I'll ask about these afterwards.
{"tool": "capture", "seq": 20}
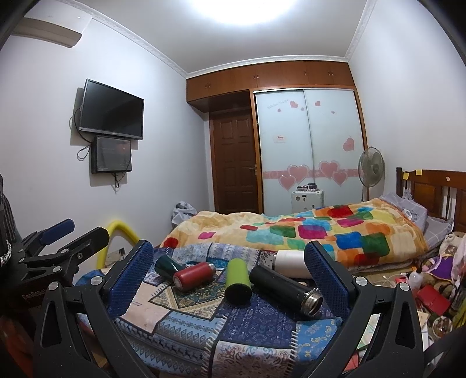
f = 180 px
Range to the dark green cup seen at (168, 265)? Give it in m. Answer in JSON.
{"answer_m": 0.50}

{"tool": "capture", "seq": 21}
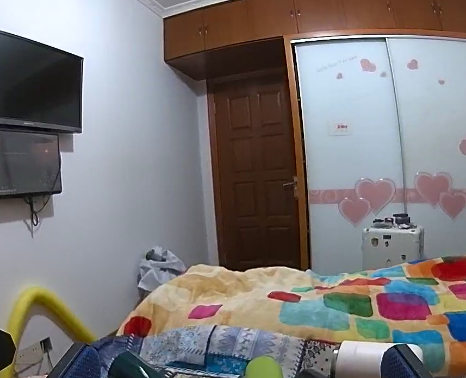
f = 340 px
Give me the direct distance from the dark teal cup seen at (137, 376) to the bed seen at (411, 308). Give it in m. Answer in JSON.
{"answer_m": 0.76}

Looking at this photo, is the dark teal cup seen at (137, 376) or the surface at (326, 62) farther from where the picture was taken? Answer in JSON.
{"answer": "surface at (326, 62)"}

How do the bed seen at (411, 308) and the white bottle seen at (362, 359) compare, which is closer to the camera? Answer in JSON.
{"answer": "white bottle"}

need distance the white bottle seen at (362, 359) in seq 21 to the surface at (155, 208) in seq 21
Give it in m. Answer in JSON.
{"answer_m": 2.14}

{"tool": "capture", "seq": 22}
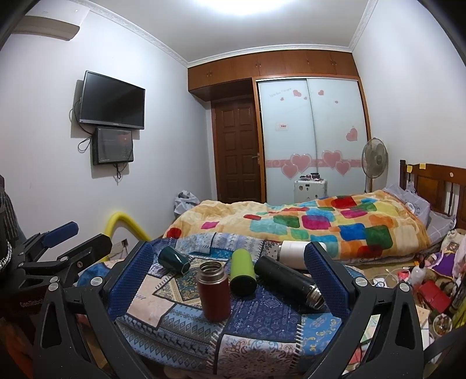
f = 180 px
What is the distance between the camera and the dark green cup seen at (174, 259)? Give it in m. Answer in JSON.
{"answer_m": 0.49}

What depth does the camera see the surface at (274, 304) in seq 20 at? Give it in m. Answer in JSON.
{"answer_m": 0.36}

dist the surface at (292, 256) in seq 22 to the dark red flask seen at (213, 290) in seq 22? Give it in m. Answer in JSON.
{"answer_m": 0.26}

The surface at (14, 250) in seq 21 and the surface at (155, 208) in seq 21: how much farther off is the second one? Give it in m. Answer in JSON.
{"answer_m": 1.18}

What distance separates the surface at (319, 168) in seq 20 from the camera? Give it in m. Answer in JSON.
{"answer_m": 2.10}

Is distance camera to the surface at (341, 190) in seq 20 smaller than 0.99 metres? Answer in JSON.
{"answer": false}

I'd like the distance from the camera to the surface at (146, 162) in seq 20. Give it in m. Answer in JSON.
{"answer_m": 1.74}

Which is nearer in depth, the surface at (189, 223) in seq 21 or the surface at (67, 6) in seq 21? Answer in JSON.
{"answer": "surface at (67, 6) in seq 21"}

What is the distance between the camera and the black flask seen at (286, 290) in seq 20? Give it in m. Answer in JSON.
{"answer_m": 0.34}

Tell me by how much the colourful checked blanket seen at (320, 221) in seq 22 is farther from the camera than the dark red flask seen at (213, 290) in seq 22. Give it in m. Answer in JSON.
{"answer_m": 0.60}

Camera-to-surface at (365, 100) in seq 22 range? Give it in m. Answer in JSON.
{"answer_m": 1.63}

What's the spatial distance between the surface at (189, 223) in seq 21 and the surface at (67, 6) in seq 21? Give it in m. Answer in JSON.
{"answer_m": 2.00}

